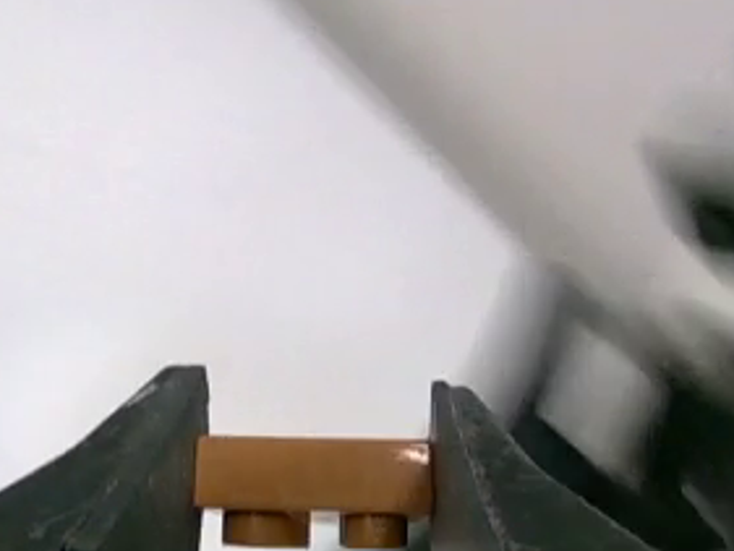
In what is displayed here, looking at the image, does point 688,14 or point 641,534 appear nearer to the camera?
point 641,534

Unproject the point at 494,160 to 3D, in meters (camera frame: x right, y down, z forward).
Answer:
(0.104, -0.093, 0.837)

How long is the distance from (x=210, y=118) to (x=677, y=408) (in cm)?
47.5

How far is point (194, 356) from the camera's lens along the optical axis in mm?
608

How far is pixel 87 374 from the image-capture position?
0.571m

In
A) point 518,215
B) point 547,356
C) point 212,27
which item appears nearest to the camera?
point 547,356

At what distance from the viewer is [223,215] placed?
675 millimetres

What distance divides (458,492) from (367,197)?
64.5cm

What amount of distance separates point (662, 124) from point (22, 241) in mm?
446

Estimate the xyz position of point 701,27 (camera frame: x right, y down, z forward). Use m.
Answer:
(0.224, -0.166, 0.689)

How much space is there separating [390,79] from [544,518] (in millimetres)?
759

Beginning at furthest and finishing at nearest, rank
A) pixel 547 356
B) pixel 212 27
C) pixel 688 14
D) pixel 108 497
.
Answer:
pixel 212 27 → pixel 688 14 → pixel 547 356 → pixel 108 497

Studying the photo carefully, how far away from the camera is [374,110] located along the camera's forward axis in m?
0.798

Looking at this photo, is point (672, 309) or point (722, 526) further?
point (672, 309)

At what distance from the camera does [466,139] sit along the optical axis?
0.835m

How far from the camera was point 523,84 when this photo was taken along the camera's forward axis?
0.794 metres

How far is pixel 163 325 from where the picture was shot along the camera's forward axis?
2.003 ft

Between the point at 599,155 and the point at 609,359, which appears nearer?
the point at 609,359

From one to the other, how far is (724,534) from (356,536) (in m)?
0.185

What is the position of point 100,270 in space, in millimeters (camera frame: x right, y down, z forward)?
(-159, -3, 610)

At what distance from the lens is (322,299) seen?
0.676 metres

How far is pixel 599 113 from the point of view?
0.765 m

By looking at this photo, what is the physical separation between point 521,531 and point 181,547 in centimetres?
5.1
